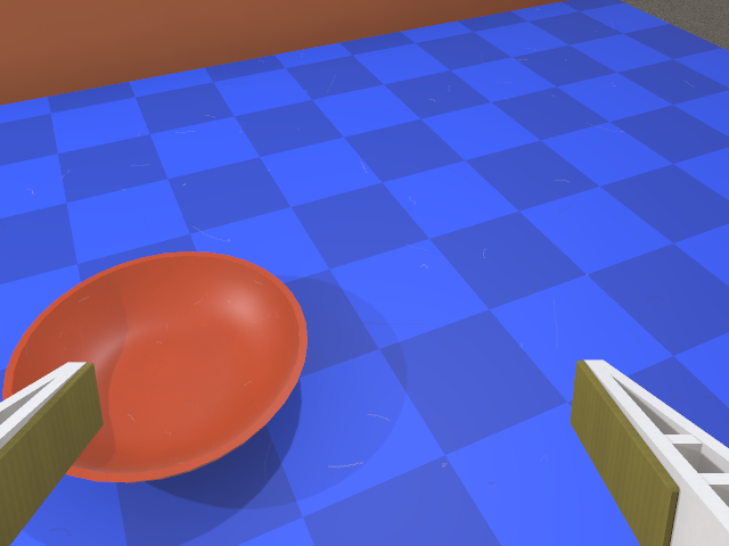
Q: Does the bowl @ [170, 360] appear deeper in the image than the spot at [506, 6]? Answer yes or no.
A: No.
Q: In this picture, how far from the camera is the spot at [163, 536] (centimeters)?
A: Roughly 20.5 centimeters.
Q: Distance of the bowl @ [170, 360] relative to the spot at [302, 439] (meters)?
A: Straight line: 0.067 meters.
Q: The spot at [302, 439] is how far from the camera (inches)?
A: Looks like 9.1 inches.
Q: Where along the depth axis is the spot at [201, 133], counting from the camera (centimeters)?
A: 39.7 centimeters from the camera.
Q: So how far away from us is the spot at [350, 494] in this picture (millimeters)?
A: About 216 millimeters from the camera.
